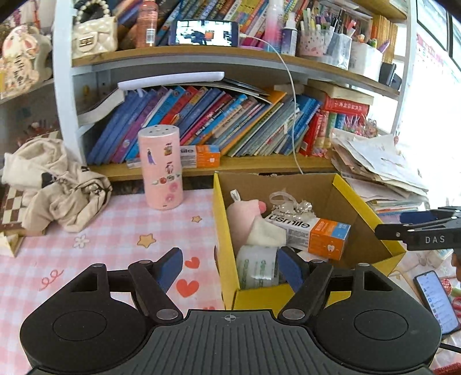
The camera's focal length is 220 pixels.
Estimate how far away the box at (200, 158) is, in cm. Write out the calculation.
Physical size ≈ 5.8 cm
Opposite edges: (200, 145), (200, 168)
Apparent size = 168 - 145 = 23 px
Depth = focal length · physical size / apparent size = 220 · 5.8 / 23 = 55.5 cm
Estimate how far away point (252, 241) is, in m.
0.280
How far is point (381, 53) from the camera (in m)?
0.389
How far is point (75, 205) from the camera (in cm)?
37.0
